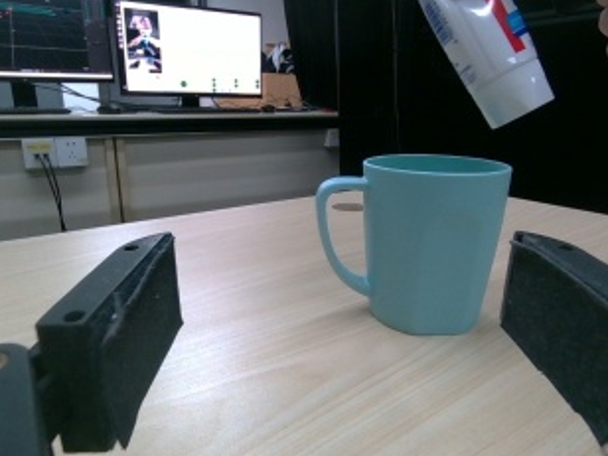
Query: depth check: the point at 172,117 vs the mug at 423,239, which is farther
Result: the point at 172,117
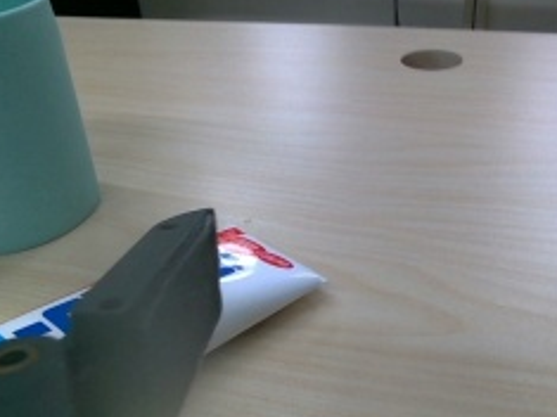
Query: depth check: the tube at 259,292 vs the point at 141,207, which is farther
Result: the point at 141,207
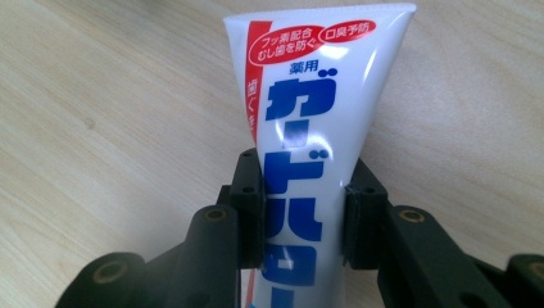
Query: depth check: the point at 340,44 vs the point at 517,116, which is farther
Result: the point at 517,116
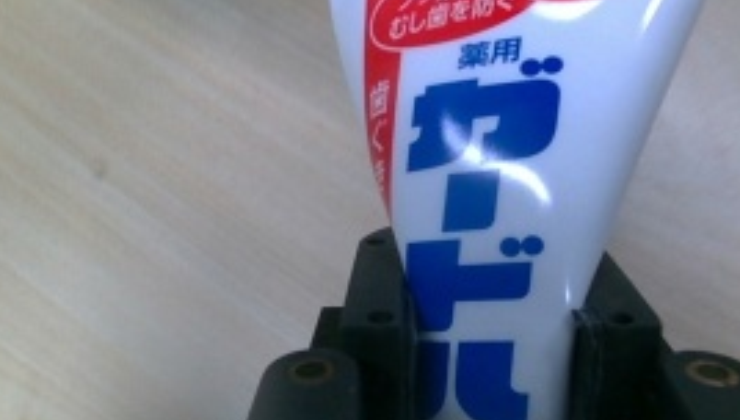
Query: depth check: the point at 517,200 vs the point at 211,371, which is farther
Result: the point at 211,371
